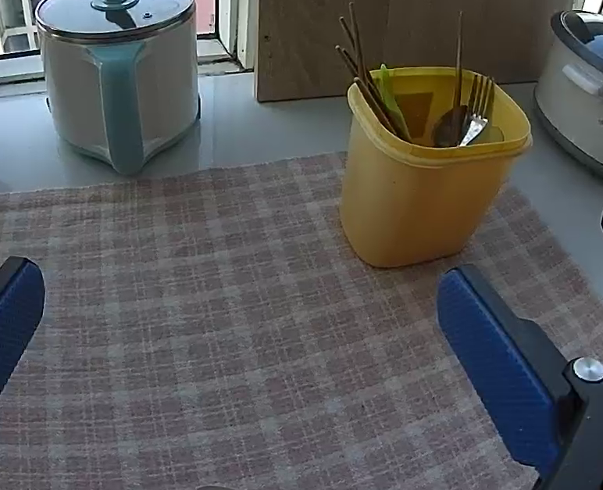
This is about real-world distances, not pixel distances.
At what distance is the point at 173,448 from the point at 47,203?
0.868ft

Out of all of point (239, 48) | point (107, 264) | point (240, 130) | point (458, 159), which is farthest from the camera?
point (239, 48)

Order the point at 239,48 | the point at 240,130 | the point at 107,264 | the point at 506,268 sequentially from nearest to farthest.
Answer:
the point at 107,264, the point at 506,268, the point at 240,130, the point at 239,48

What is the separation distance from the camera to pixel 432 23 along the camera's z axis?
58.2cm

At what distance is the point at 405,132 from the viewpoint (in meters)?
0.370

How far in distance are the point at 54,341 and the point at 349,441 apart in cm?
22.7

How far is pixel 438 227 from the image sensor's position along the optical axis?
1.271 ft

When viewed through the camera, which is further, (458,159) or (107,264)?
(107,264)

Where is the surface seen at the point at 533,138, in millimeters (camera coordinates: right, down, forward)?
(324, -127, 599)

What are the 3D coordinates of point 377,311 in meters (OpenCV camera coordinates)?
(0.063, 0.056, 0.394)

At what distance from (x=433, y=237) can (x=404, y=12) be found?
331 mm

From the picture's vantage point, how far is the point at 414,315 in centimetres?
39.5

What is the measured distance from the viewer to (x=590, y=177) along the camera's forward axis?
0.555 metres

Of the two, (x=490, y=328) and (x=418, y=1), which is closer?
(x=490, y=328)

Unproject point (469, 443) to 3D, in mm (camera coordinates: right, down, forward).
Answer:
(126, 152, 322)

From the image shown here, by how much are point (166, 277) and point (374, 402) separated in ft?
0.634

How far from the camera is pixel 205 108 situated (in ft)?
1.820

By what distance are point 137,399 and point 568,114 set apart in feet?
1.859

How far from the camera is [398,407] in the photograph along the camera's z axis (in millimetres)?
340

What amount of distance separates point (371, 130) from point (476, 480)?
26.8cm

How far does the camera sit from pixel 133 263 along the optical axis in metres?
0.390

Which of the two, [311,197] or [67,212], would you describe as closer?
[67,212]

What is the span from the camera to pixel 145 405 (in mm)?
314
